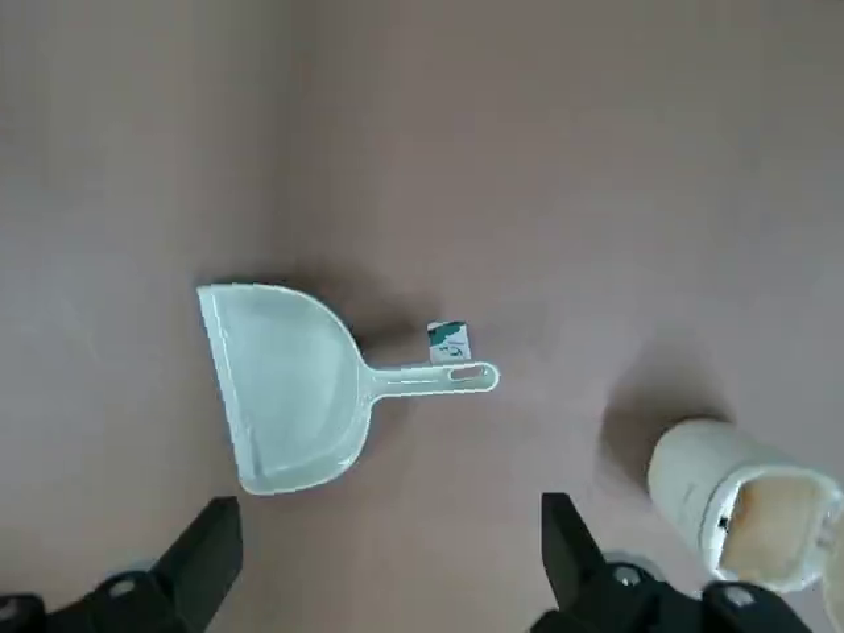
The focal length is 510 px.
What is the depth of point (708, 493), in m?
0.481
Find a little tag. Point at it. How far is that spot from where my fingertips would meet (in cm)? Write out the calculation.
Where the fingertips would meet: pixel (395, 497), depth ~ 15.6 cm
Little tag: pixel (446, 340), depth ~ 54.3 cm
Ahead = object depth - fingertip depth = 54.3 - 15.6 = 38.7 cm
Right of the fingertips ~ 3.3 cm
Down from the fingertips ~ -3.1 cm
Distance = sqrt(ahead**2 + right**2 + down**2) = sqrt(38.7**2 + 3.3**2 + (-3.1)**2) = 39.0 cm
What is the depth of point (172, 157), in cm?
51.3
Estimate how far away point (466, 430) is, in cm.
58.5
